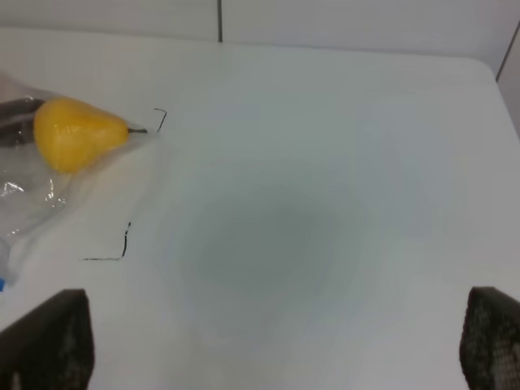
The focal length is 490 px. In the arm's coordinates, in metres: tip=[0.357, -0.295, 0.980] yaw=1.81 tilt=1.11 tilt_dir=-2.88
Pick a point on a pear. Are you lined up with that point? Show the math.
Pear: at (73, 134)
Going straight down, the gripper lands: below the image
Gap right in the image ≈ -0.200 m
Gap up in the image ≈ 0.320 m
Image right, in the arm's axes = (cos(yaw), sin(yaw)) = (cos(1.81), sin(1.81)) = (-0.237, 0.972)
Image up, in the arm's axes = (-sin(yaw), cos(yaw)) = (-0.972, -0.237)
Move = gap right * image right + gap up * image up = -0.200 * (-0.237, 0.972) + 0.320 * (-0.972, -0.237) = (-0.264, -0.270) m
Goal = tip + move = (0.357, -0.295) + (-0.264, -0.270) = (0.093, -0.565) m
Distance to move = sqrt((-0.264)^2 + (-0.270)^2) = 0.378 m
Lined up (within 0.02 m)? 0.378 >= 0.02, so no
